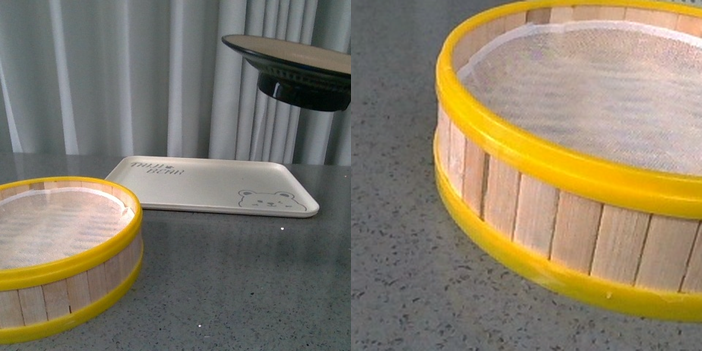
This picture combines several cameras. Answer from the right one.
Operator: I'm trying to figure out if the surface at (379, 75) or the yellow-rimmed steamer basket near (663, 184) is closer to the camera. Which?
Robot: yellow-rimmed steamer basket near (663, 184)
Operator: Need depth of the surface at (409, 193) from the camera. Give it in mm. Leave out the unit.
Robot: 298
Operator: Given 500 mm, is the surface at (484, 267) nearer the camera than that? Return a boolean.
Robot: True
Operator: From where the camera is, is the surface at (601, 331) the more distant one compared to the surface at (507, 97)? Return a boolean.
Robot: False
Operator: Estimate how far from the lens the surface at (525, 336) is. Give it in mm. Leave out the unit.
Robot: 228
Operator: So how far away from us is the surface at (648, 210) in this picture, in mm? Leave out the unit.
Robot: 215
